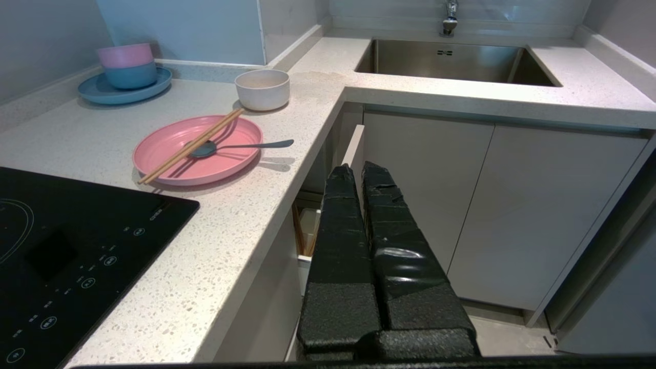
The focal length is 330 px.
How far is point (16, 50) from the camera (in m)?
0.64
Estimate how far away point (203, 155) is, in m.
0.52
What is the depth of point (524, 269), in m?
1.03
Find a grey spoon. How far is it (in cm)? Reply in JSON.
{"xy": [208, 149], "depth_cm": 53.1}
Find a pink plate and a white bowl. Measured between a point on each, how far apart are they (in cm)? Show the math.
Pink plate: pixel (195, 172), depth ~ 49.7 cm
White bowl: pixel (260, 95), depth ~ 65.1 cm
Offset in the image plane ~ 17.3 cm
Depth offset = 65.1 - 49.7 = 15.4 cm
Straight-line distance = sqrt(offset in the image plane**2 + depth offset**2) = sqrt(17.3**2 + 15.4**2) = 23.2 cm
